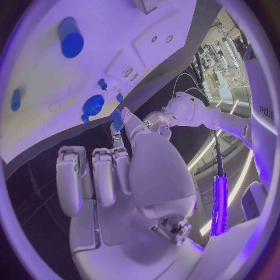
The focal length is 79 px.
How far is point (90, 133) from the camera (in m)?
0.699
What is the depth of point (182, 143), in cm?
108.5
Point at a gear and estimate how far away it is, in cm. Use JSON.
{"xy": [92, 105], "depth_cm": 16.6}
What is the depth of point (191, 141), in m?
1.104
